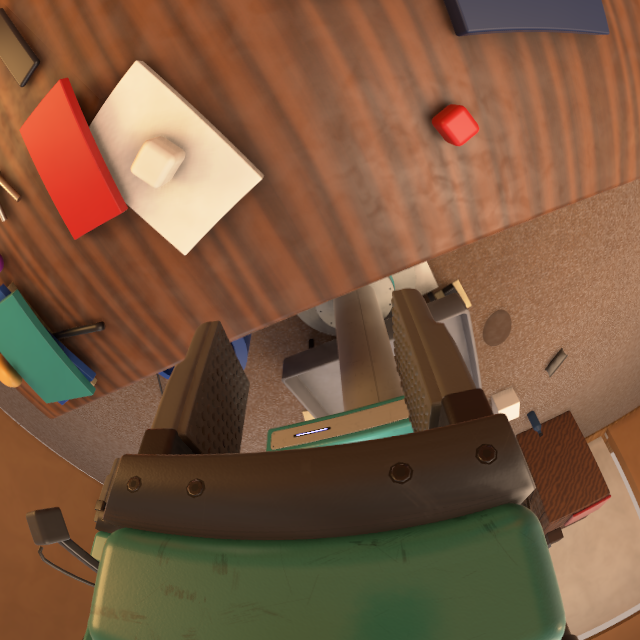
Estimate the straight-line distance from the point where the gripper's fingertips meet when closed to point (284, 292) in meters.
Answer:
0.345

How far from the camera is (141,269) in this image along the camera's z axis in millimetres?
434

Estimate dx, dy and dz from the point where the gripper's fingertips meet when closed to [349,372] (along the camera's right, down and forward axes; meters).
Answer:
(0.084, 0.135, 0.757)

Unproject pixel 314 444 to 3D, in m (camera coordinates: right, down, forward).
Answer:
(-0.012, 0.265, 0.661)

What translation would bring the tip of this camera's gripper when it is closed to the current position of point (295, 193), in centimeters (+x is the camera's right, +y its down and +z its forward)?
(-2.7, -16.4, 24.9)

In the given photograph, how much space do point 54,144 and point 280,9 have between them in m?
0.320

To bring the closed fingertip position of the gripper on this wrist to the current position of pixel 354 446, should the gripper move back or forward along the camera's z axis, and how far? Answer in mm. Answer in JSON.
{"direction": "back", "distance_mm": 67}

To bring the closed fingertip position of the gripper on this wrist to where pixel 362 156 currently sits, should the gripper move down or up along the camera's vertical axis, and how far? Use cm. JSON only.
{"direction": "up", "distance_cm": 20.3}

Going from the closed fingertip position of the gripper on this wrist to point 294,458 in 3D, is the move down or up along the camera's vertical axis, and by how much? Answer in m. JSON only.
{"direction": "down", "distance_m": 0.020}

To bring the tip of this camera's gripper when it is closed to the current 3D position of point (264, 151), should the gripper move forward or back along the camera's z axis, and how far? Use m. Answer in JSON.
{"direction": "forward", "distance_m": 0.214}

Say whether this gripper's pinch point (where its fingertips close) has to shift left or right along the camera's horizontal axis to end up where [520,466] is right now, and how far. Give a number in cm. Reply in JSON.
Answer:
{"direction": "right", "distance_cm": 4.2}

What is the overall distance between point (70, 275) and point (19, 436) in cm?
342.3

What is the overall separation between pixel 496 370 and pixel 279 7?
199.7 cm

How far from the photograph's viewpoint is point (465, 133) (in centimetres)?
29.6

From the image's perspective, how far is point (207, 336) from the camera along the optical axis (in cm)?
11.5

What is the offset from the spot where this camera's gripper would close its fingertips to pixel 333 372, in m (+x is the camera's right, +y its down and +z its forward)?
(0.062, 0.222, 1.295)

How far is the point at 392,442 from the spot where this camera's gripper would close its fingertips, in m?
0.073

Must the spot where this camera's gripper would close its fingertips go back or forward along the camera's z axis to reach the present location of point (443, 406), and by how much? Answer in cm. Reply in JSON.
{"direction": "back", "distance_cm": 5.7}

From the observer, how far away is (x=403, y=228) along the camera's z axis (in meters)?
0.411

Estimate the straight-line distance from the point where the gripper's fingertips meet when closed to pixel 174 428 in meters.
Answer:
0.065
